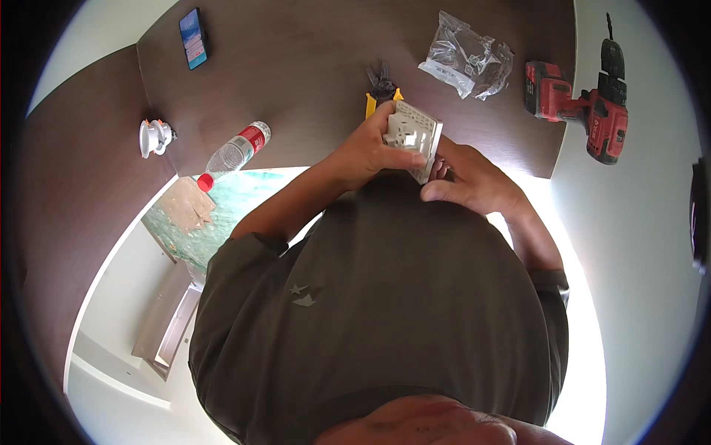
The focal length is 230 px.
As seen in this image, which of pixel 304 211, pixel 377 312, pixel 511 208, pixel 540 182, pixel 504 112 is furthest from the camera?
pixel 540 182

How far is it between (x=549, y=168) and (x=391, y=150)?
0.460 metres

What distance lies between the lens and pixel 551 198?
1.355 ft

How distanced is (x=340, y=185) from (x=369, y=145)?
6.5 centimetres

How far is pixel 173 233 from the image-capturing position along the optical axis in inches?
110.39

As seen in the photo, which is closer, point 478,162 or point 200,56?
point 478,162

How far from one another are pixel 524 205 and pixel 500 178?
0.051 m

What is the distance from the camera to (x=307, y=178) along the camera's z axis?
0.943 ft

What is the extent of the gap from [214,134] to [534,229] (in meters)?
0.762

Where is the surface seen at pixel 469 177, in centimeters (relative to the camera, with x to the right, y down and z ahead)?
(12.1, -4.3, 23.2)

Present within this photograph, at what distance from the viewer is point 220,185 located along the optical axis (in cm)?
175.0

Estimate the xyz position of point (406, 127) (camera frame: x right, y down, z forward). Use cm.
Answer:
(5.3, -10.3, 24.6)

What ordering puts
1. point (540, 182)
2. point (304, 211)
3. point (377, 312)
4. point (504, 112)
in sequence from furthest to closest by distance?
point (540, 182), point (504, 112), point (304, 211), point (377, 312)

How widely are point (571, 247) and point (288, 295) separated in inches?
20.90

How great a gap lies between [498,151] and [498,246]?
279 millimetres

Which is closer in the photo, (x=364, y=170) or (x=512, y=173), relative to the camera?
(x=364, y=170)

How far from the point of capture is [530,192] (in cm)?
43.1

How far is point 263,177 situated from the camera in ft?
5.356

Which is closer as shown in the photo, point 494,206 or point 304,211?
point 494,206

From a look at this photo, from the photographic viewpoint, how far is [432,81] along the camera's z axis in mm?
355

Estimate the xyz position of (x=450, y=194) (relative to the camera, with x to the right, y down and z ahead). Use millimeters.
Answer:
(98, -23, 235)

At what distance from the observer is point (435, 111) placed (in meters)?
0.398

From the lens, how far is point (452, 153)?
0.797 feet
